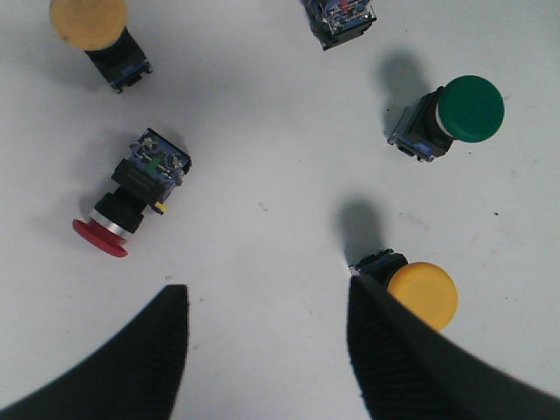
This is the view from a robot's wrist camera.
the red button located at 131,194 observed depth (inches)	10.4
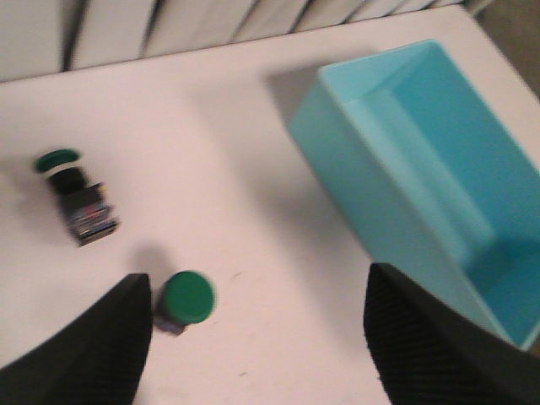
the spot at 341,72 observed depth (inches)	17.3
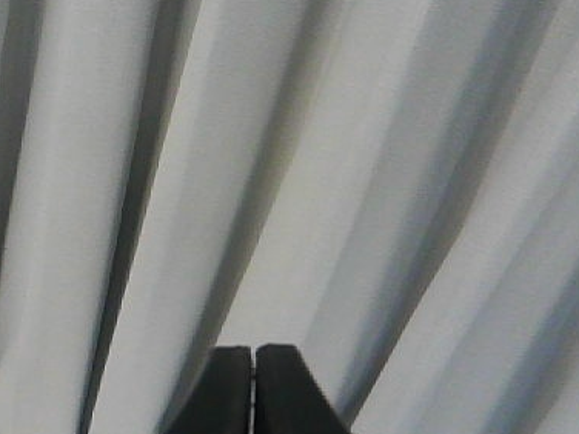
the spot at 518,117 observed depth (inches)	19.7
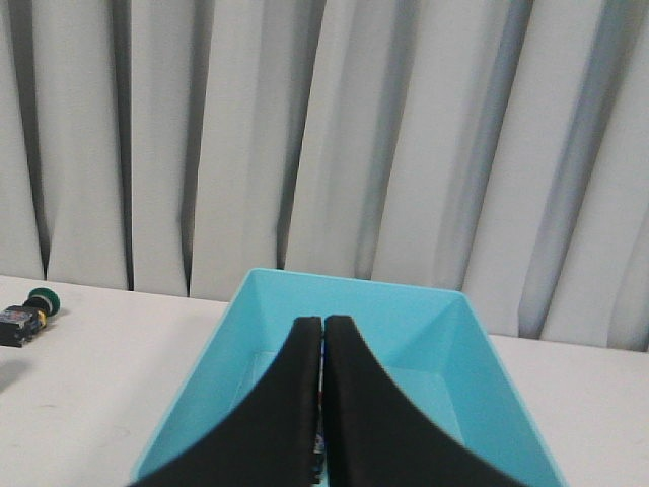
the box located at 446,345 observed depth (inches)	21.6
